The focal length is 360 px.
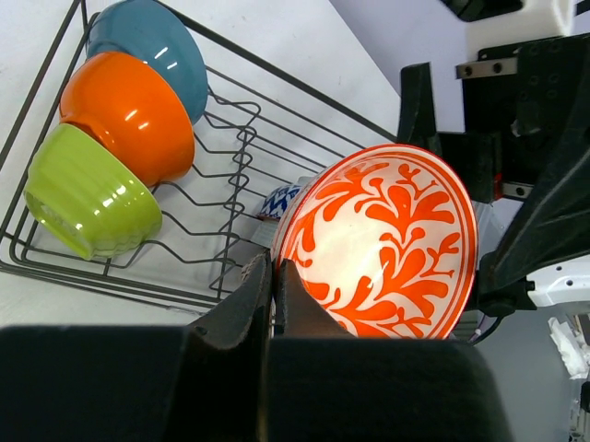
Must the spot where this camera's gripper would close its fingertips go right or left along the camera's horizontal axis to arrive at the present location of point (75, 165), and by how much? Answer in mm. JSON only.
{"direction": "left", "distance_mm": 138}

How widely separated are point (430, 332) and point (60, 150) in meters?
0.253

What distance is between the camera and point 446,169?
0.170m

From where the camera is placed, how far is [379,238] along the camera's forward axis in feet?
0.625

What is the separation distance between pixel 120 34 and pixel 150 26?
0.080ft

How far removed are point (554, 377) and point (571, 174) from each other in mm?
820

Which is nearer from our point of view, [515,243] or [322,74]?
[515,243]

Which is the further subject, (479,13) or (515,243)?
(479,13)

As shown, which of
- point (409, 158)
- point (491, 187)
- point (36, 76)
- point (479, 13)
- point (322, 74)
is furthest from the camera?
point (322, 74)

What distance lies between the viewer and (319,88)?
571mm

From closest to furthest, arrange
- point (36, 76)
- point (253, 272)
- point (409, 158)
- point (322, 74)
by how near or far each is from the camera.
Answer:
point (253, 272)
point (409, 158)
point (36, 76)
point (322, 74)

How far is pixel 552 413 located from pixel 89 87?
3.104 feet

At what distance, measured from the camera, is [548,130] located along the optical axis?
0.199 metres

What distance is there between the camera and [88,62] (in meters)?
0.273

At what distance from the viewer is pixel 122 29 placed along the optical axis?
0.921 feet

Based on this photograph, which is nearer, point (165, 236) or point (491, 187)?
point (491, 187)

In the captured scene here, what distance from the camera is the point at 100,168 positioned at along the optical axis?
239 mm

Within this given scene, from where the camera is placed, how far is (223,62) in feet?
1.571

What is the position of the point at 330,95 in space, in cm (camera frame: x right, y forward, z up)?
(6.0, 58.2, 20.7)

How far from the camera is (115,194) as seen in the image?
24.2 centimetres

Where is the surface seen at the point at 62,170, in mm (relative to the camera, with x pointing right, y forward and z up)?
(-151, 234, 34)

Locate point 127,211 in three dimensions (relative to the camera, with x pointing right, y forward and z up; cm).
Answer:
(-11.5, 24.8, 0.8)

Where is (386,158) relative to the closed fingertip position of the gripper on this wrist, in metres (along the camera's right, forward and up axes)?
(0.048, 0.014, 0.047)

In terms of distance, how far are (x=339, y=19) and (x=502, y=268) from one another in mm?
618

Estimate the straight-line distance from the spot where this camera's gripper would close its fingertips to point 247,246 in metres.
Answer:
0.284

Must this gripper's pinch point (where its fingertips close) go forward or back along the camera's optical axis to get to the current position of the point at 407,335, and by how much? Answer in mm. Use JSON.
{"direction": "forward", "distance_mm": 38}

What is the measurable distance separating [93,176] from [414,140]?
219 mm
